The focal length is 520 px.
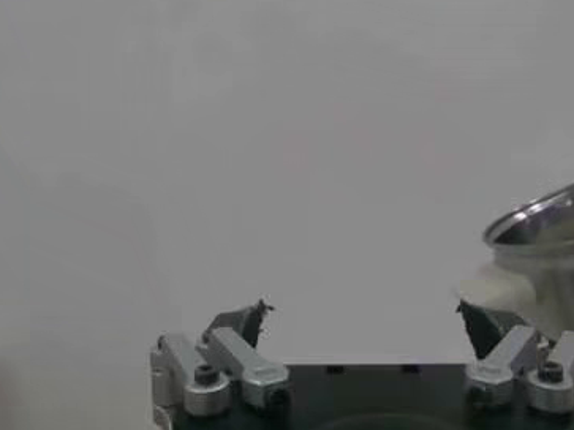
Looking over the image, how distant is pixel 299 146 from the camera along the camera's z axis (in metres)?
0.673

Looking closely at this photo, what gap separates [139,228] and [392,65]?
1.277 ft

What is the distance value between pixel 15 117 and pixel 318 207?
1.327 feet

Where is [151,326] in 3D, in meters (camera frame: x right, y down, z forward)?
(-0.177, 0.146, 0.709)

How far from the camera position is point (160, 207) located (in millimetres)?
692

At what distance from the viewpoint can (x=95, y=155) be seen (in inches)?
27.15

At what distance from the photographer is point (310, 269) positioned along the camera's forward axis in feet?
2.262

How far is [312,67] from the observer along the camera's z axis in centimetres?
66.1

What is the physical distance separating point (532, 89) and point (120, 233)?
22.35 inches

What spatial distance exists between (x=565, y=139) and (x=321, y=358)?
43.4cm

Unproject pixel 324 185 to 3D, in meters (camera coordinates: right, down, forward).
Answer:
(0.050, -0.038, 0.676)

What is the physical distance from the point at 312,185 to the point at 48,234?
347 mm

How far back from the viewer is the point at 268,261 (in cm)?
69.2

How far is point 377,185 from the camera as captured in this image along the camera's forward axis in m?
0.672

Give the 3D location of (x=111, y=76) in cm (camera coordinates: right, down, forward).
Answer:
(-22.2, -17.7, 67.9)

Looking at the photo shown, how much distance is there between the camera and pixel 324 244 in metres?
0.685

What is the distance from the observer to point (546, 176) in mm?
656

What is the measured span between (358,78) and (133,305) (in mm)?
417
